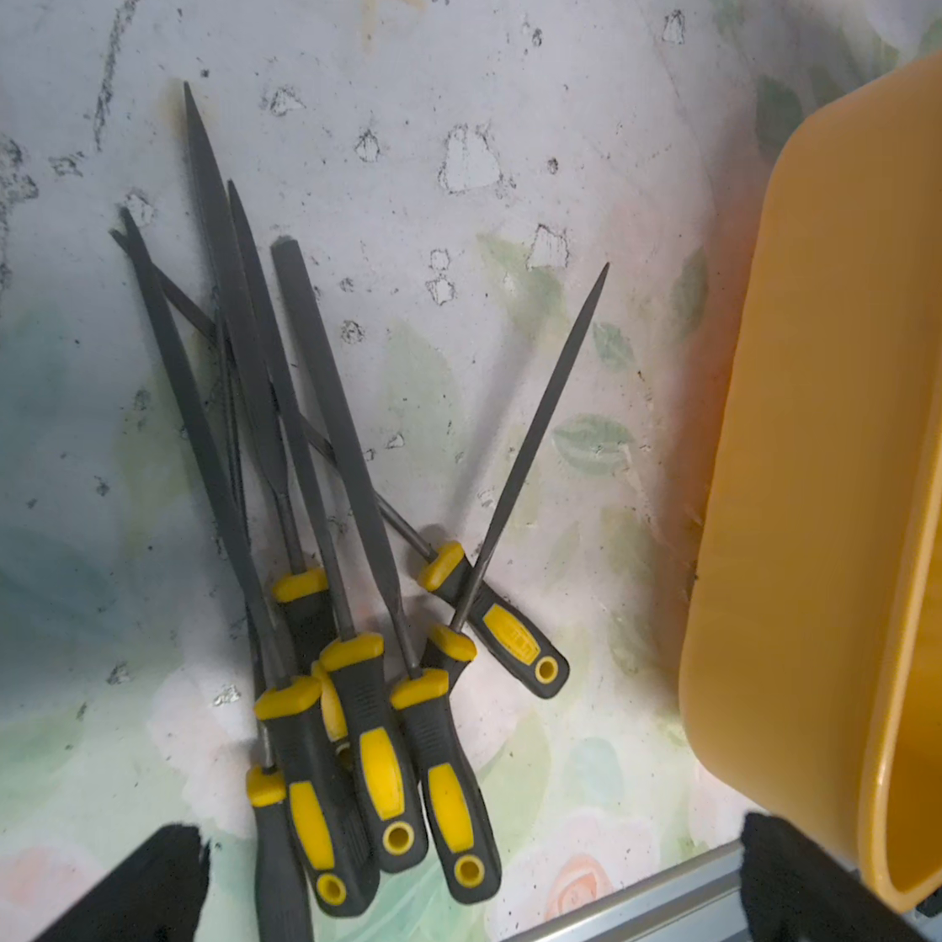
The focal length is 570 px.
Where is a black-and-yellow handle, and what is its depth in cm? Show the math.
Position in the image: (457, 814)
Edge pixels: (416, 679), (481, 901)
Apparent size = √((481 - 416)² + (901 - 679)²) = 231 px
True size ≈ 6.0 cm
Distance from the camera = focal length · true size / apparent size = 570 · 6.0 / 231 = 14.8 cm
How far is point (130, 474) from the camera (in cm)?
14.3
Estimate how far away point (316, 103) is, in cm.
15.3
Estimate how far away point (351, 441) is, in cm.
15.7
